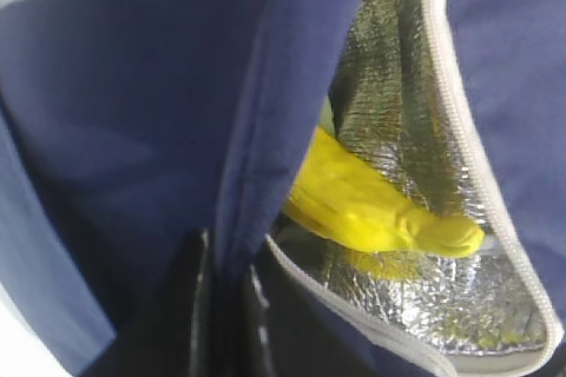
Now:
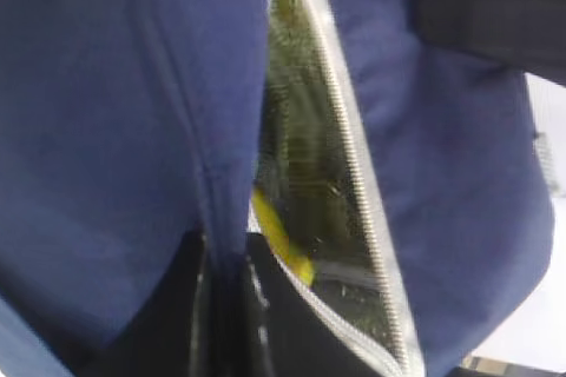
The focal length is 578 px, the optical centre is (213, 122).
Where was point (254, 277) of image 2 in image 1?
on the gripper
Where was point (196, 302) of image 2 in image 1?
on the gripper
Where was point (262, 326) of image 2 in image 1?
on the gripper
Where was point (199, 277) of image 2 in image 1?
on the gripper
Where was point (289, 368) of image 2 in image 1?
on the gripper
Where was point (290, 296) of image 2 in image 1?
on the gripper
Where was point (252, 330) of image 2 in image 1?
on the gripper
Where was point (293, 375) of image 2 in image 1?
on the gripper
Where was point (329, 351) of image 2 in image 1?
on the gripper
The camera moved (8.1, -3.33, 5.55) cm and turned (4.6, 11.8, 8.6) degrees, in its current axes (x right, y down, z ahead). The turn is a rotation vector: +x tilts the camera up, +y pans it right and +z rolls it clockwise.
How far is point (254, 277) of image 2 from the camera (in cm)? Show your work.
Same point in image 1: it moves with the camera, so can't triangulate
Depth by eye ≈ 9.5 cm
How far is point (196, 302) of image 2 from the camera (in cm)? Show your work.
Same point in image 1: it moves with the camera, so can't triangulate
Depth by eye ≈ 8.8 cm
